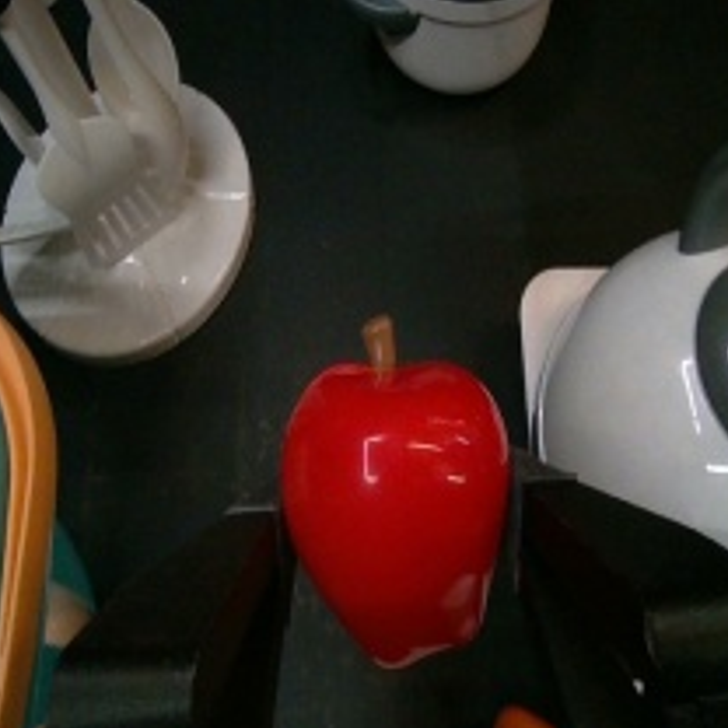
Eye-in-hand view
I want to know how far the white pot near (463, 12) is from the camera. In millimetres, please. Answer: Approximately 279 mm.
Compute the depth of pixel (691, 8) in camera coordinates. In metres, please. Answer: Somewhere near 0.325 m.
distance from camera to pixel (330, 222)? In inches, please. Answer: The depth is 11.7 in.
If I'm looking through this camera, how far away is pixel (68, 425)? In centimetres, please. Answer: The depth is 27.1 cm.
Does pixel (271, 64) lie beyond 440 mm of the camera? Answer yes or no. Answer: no
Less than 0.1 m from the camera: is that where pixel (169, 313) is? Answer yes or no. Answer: no
